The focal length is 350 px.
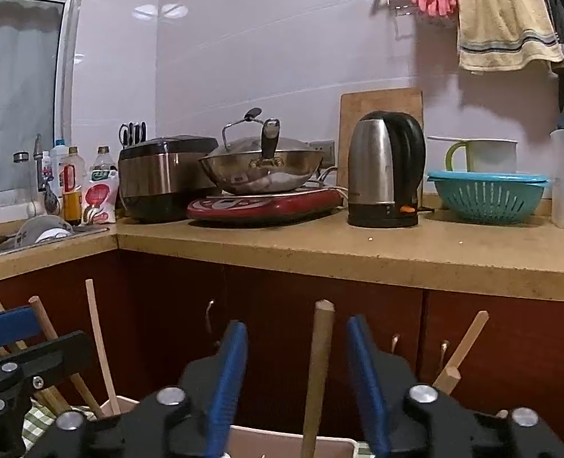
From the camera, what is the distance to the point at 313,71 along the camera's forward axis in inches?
41.75

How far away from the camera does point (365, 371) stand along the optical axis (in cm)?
8.8

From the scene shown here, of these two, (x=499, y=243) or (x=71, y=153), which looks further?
(x=71, y=153)

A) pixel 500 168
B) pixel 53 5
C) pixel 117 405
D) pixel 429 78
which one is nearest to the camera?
pixel 117 405

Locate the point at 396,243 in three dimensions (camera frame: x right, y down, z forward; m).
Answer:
(0.179, 0.021, 0.524)

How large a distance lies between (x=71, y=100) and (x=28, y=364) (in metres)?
1.424

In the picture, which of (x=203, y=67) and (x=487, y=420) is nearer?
(x=487, y=420)

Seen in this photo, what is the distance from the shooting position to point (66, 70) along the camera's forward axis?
117.3 cm

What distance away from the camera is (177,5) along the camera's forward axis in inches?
53.56

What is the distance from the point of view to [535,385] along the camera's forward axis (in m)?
0.351

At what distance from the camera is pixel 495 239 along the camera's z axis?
1.627ft

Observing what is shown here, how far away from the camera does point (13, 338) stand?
14.4cm

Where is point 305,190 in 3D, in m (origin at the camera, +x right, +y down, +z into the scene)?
(0.056, -0.094, 0.845)

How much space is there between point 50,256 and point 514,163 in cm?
105.2

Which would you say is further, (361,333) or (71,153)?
(71,153)

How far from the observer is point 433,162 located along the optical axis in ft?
2.906

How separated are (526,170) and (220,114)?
107.8 centimetres

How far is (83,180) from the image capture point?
3.480 feet

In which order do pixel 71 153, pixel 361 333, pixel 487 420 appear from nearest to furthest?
pixel 487 420 → pixel 361 333 → pixel 71 153

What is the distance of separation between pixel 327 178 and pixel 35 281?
0.866 m

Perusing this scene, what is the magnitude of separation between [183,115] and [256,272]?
42.29 inches

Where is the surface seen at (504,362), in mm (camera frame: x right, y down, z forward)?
(301, 179, 376)

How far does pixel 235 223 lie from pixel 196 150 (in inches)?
13.02
